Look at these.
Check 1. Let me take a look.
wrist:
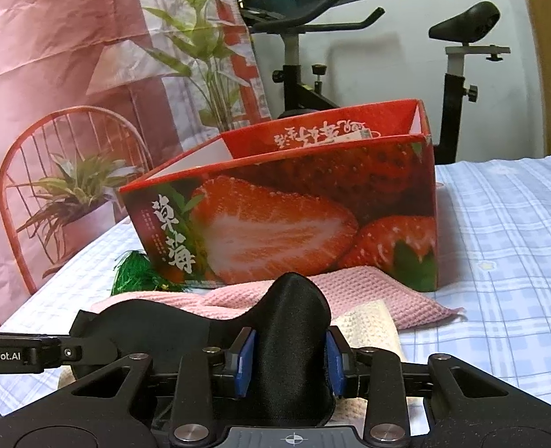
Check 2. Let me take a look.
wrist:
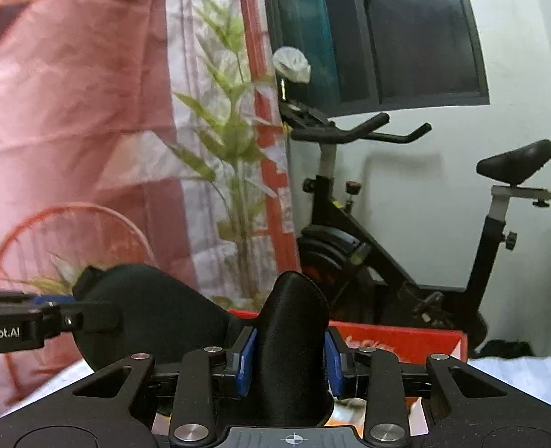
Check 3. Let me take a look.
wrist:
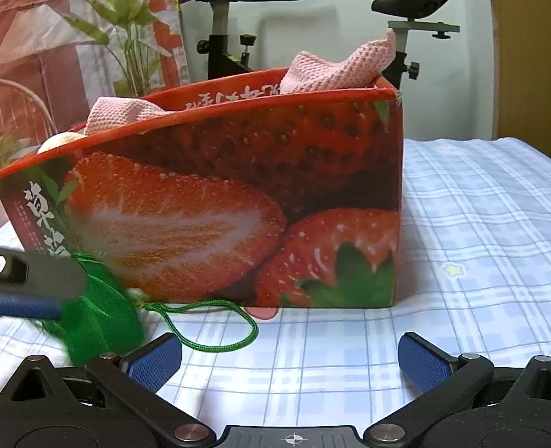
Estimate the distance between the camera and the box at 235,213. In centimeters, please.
18 cm

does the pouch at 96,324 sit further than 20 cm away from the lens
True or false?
False

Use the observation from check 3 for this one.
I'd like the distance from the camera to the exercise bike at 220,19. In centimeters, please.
96 cm

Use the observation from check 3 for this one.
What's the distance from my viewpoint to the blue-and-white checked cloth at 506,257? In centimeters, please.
21 cm

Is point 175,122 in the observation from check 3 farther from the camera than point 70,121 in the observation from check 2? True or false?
False

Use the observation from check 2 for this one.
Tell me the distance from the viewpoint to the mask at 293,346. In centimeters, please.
12 cm

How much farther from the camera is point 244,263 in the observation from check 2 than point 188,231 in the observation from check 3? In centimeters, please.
78 cm

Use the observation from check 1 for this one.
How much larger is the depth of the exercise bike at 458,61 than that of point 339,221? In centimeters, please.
55 cm

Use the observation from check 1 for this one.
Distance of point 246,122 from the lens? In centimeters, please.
108 cm

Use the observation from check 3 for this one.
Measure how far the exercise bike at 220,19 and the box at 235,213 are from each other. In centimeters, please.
106 cm

